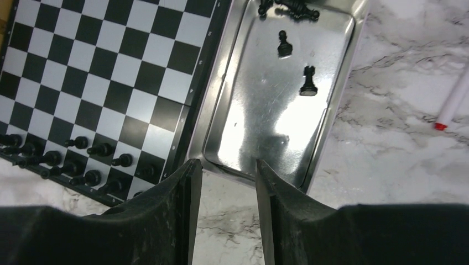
Left or right: which way must the jaws travel to line up with the chessboard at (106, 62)? -> left
how far forward must the claw go to be level with the silver tray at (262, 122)
Round it. Spell it out. -> four inches
